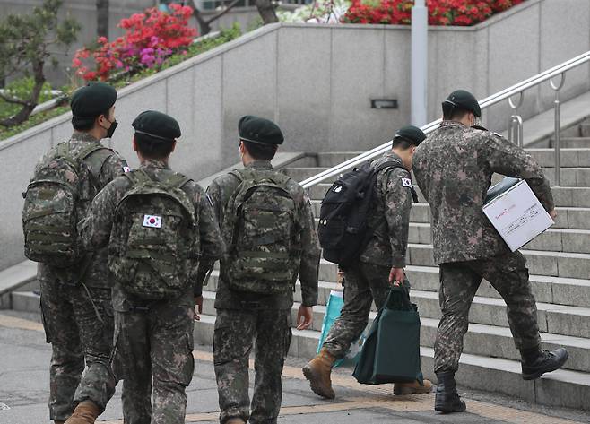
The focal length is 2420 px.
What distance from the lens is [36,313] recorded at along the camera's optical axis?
2637 centimetres

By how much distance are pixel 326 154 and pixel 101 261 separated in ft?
54.8

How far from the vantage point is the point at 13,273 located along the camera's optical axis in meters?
28.1

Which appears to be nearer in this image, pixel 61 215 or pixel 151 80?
pixel 61 215

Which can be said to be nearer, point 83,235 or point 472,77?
point 83,235

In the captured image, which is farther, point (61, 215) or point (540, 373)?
point (540, 373)

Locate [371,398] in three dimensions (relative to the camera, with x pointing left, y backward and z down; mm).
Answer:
(-532, -16828, 1295)

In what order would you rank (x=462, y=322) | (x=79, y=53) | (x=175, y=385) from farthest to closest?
(x=79, y=53) > (x=462, y=322) > (x=175, y=385)

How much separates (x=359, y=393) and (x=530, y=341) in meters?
1.93

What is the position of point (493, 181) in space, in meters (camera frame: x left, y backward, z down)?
(-1.97, -23.98, -0.30)

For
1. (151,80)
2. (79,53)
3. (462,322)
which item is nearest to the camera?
(462,322)

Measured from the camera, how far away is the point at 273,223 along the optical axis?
43.2 ft

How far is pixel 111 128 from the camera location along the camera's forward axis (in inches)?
538

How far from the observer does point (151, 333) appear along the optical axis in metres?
12.2

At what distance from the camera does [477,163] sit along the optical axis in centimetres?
1548

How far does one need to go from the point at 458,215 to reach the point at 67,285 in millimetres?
3195

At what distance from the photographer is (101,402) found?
12953 mm

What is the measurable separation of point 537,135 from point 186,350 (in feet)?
48.1

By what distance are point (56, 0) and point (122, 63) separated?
1.44 m

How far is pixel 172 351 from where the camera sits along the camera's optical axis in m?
12.1

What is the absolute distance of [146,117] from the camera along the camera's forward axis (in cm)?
1223

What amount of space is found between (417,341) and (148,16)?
63.7ft

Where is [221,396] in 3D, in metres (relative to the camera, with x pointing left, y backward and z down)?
(0.40, -13.30, 1.01)
